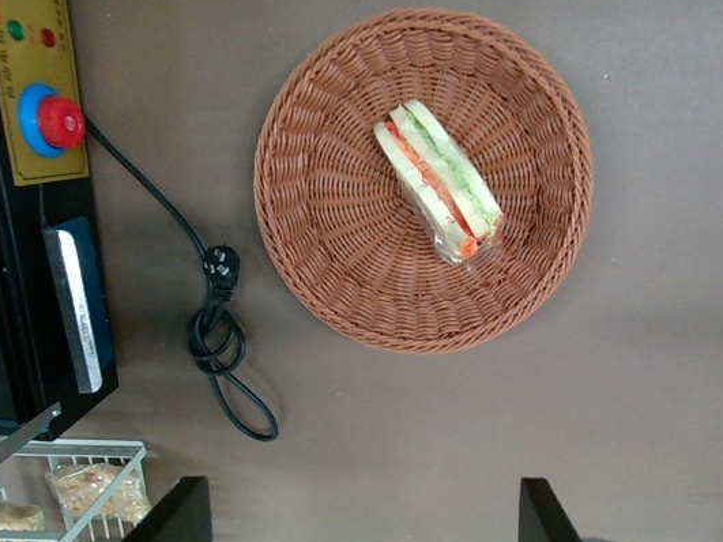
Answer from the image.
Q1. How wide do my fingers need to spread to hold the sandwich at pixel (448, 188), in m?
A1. Around 0.055 meters across.

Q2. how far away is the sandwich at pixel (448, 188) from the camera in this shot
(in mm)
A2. Depth: 412 millimeters.

